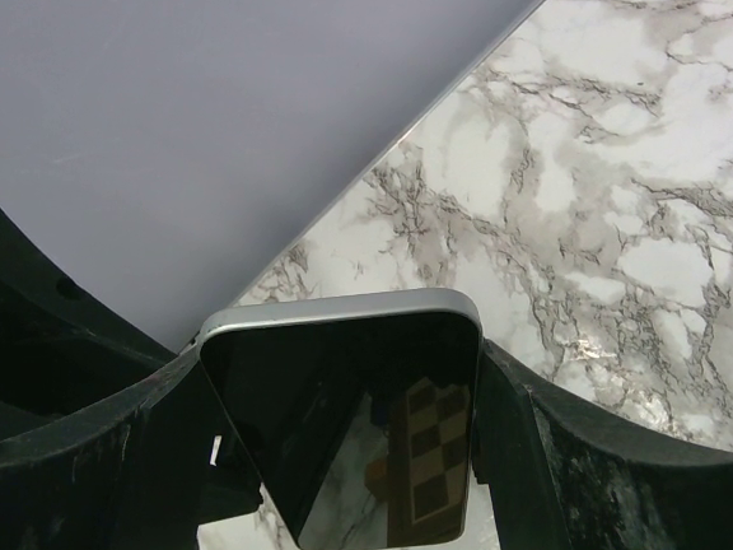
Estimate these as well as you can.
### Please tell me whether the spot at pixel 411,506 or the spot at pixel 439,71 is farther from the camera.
The spot at pixel 439,71

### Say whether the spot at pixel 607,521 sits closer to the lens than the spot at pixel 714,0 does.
Yes

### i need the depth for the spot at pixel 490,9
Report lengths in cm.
About 50.5cm

